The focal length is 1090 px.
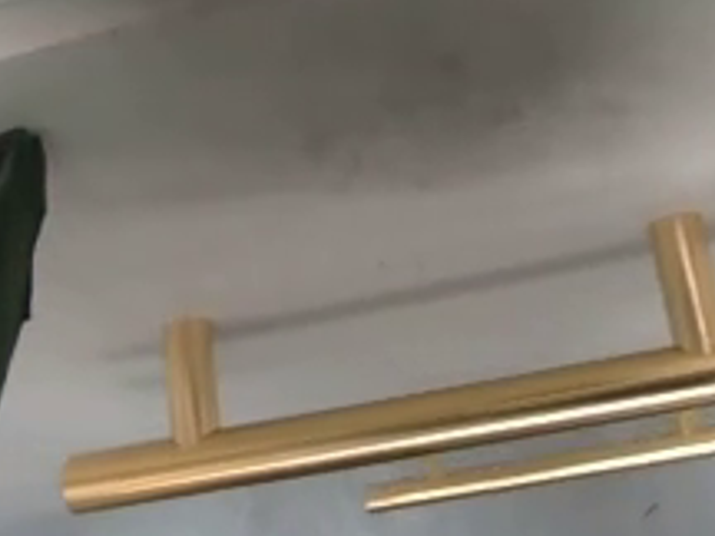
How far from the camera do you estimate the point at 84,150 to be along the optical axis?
13.9cm

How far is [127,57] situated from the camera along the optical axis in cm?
12.3

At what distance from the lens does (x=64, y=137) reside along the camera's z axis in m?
0.136

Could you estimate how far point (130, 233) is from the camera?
16.2 cm

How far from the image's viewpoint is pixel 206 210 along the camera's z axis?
6.20 inches
